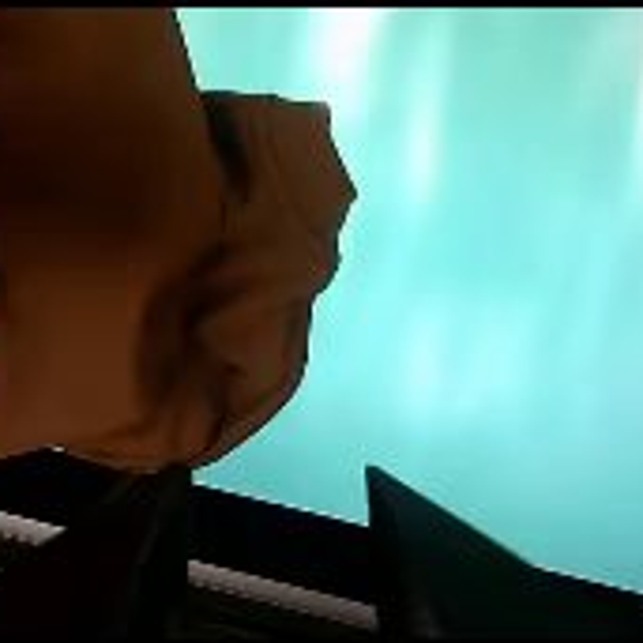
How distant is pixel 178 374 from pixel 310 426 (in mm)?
70

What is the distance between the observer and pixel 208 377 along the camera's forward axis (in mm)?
410

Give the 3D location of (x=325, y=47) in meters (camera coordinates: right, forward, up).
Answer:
(0.001, 0.397, 0.123)

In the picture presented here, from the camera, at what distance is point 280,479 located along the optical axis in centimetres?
42.6

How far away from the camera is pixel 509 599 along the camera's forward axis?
10.9cm

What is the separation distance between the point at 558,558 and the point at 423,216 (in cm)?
18.0

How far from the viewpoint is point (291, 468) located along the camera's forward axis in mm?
425

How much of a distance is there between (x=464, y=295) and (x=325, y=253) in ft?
0.225

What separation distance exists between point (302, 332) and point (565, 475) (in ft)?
0.474

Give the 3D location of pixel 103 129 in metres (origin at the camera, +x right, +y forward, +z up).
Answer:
(-0.096, 0.378, 0.085)

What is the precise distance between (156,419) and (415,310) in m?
0.133

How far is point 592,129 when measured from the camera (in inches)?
15.75

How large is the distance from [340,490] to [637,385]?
148mm

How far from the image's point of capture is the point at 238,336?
40.7 cm

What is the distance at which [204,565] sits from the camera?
0.432 m

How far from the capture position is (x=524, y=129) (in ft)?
1.314

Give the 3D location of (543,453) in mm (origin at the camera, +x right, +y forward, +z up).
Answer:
(106, 422, -64)

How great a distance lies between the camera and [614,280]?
40.9 centimetres
